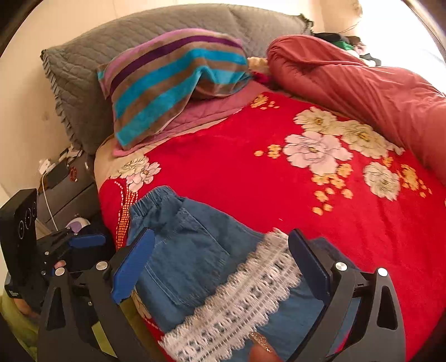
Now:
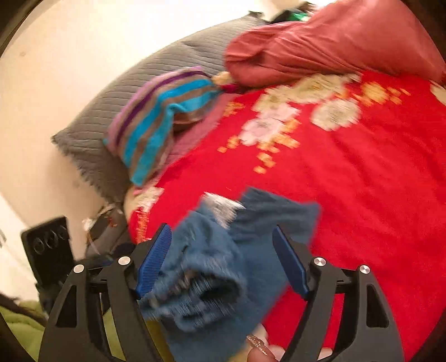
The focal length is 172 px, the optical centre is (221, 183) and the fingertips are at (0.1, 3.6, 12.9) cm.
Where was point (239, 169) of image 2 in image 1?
[290, 195]
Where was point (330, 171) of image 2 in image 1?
[377, 241]
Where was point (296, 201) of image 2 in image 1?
[350, 259]
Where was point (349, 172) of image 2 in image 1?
[388, 248]
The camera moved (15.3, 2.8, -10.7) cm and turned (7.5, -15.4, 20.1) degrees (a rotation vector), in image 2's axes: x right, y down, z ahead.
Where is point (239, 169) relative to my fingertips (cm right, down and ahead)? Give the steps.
Match in image 1: (290, 195)
Lens distortion: small
Corrected for the turn = (290, 195) rotated by (-7.5, 15.4, -20.1) degrees = (356, 183)
Parallax in x = 356 - 239 = 117 px
Pixels from centre = 356 - 221 = 135 px
Depth = (focal length × move right - pixels from centre × move ahead) / parallax = (172 × 15.3 - 135 × (-10.7)) / 117 = (2631.6 - (-1444.5)) / 117 = 4076.1 / 117 = 34.8 cm
Right of the camera ≈ 3.6 cm
Down from the camera ≈ -3.0 cm
From the fingertips = (right, down, depth) - fingertips = (3.6, -3.0, 34.8) - (0.1, 3.6, 12.9) = (3.5, -6.6, 21.9) cm
Would the fingertips close on that exact spot? no
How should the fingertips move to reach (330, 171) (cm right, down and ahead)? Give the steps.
Match in image 1: (377, 241)
Lens distortion: too large to triangulate
Estimated depth ≈ 20.3 cm
Right of the camera ≈ 15.1 cm
Down from the camera ≈ -1.8 cm
From the fingertips = (right, down, depth) - fingertips = (15.1, -1.8, 20.3) - (0.1, 3.6, 12.9) = (15.0, -5.4, 7.4) cm
Would the fingertips close on that exact spot? no
